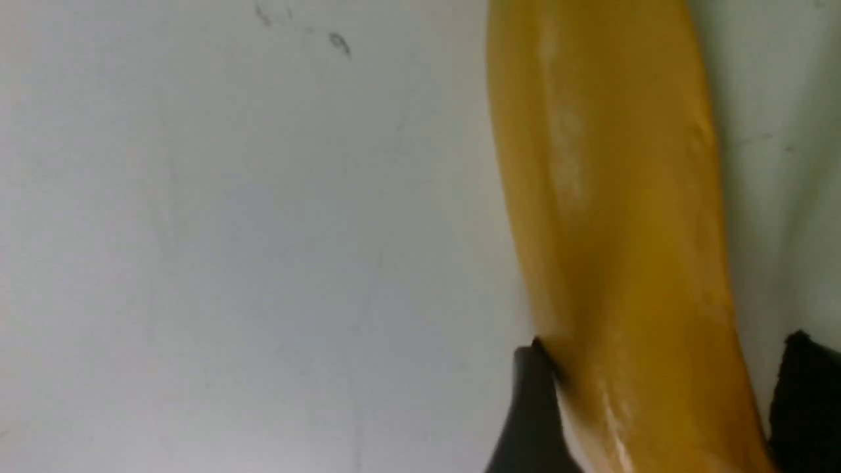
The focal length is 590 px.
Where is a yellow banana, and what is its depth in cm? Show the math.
Pixel: (612, 196)
Edge pixels: (518, 255), (724, 220)
Apparent size = √((724 − 518)² + (255 − 220)²) = 209 px
Real size ≈ 3.8 cm
Depth = focal length × real size ÷ apparent size = 590 × 3.8 ÷ 209 = 10.7 cm
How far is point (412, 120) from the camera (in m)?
0.118
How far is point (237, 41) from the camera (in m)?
0.108
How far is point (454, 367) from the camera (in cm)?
13.8
